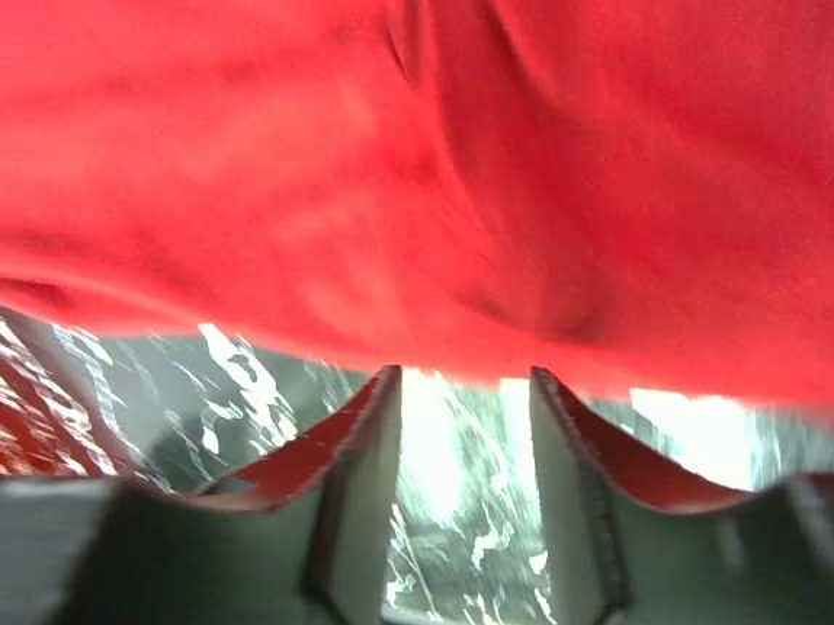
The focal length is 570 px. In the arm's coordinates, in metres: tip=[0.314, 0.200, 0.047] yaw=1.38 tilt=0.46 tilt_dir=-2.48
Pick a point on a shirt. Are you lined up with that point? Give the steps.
Shirt: at (480, 143)
Going straight down, the gripper lands at: (488, 340)
Offset right in the image ≈ -0.004 m
Offset up in the image ≈ 0.055 m
Image right, in the arm's axes = (cos(yaw), sin(yaw)) = (cos(1.38), sin(1.38)) = (0.190, 0.982)
Image up, in the arm's axes = (-sin(yaw), cos(yaw)) = (-0.982, 0.190)
Move = offset right × image right + offset up × image up = -0.004 × (0.190, 0.982) + 0.055 × (-0.982, 0.190) = (-0.055, 0.007) m
Goal = tip + move = (0.314, 0.200) + (-0.055, 0.007) = (0.259, 0.207) m
Length of the move = √((-0.055)² + 0.007²) = 0.055 m
Lined up (within 0.02 m)? 0.055 ≥ 0.02, so no
